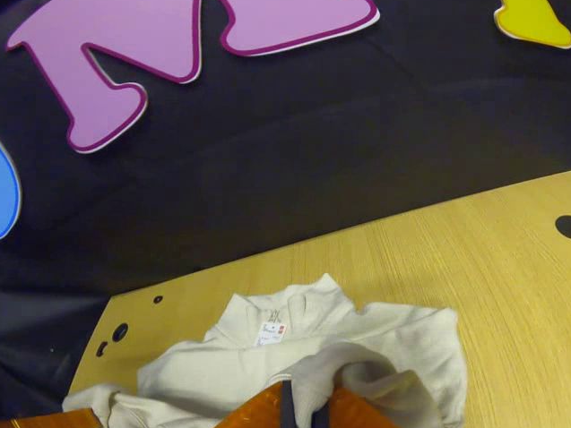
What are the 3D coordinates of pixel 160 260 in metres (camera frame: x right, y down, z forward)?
(-0.227, 0.087, 0.477)

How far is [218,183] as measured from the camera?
0.355m

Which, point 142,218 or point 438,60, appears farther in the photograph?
point 142,218

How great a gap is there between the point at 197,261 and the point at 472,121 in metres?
0.499

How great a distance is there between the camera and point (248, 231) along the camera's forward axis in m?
0.438

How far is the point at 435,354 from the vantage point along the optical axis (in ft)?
0.712

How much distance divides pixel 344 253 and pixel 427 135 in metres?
0.225

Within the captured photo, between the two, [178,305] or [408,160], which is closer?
[408,160]

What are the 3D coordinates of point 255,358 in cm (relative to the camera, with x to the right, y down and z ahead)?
(-3.9, 19.5, 30.3)

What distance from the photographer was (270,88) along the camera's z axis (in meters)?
0.268

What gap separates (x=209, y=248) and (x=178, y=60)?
0.332m

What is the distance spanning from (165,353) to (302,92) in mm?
432

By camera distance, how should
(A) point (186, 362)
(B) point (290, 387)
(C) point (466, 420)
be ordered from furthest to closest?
(A) point (186, 362)
(C) point (466, 420)
(B) point (290, 387)

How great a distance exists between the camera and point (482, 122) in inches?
11.50

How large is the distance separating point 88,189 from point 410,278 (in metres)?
0.449

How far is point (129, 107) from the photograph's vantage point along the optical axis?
0.845ft

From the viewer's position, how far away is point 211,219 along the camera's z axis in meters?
0.408

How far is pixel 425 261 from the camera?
0.342 meters

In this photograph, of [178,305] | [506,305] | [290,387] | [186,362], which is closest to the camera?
[290,387]

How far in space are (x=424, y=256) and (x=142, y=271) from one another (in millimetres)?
494

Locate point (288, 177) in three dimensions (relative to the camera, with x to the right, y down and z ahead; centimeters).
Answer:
(0.3, -5.2, 36.0)

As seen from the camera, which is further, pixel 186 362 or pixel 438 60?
pixel 186 362

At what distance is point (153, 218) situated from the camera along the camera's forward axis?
0.389 metres
